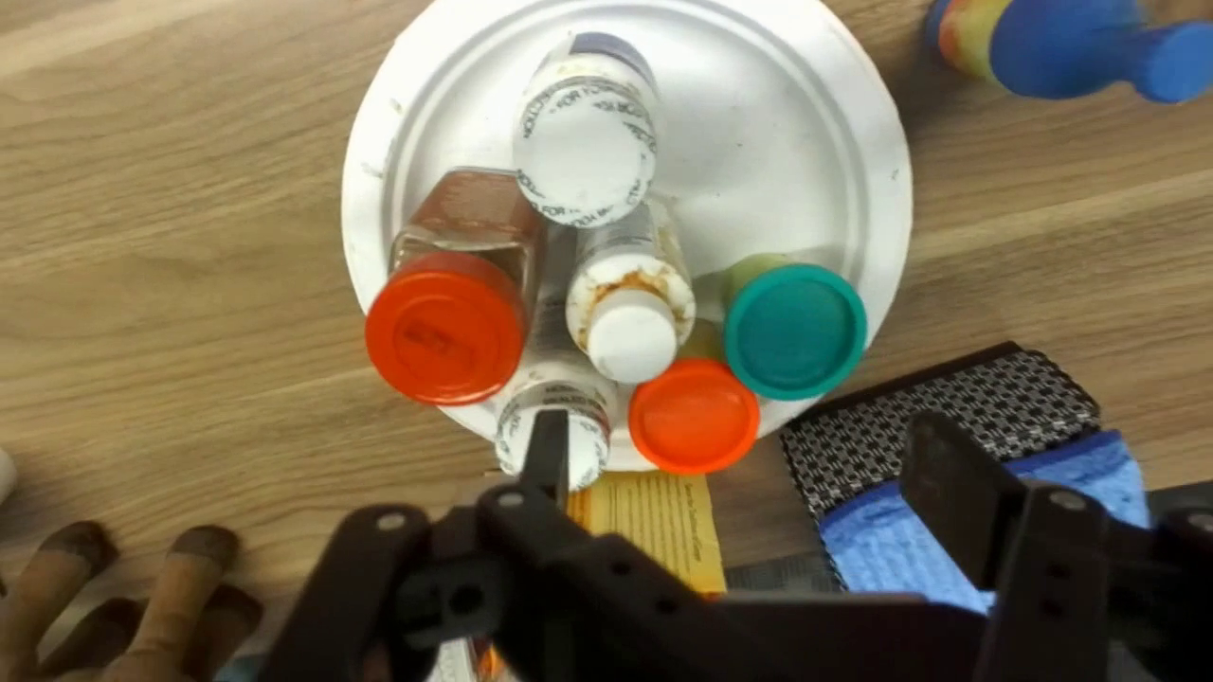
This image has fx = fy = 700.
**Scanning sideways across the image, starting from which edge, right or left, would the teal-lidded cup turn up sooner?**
right

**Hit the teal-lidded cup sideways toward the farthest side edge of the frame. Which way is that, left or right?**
left

